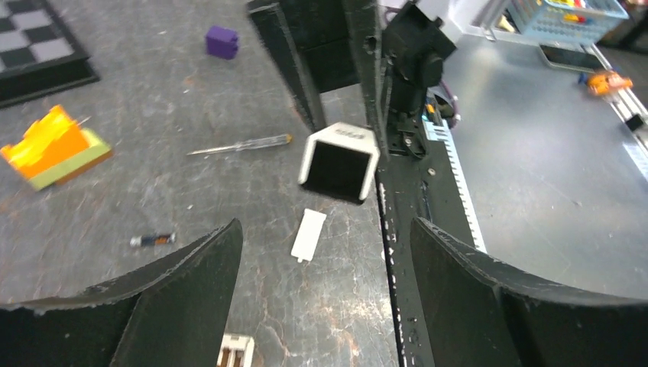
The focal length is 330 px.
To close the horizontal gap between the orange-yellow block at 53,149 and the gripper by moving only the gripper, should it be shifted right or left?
left

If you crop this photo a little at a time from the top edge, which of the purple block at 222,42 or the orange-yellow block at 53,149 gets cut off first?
the purple block

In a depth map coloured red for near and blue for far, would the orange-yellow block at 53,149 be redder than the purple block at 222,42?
yes

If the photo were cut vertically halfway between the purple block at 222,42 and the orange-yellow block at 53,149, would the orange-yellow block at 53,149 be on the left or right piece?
left

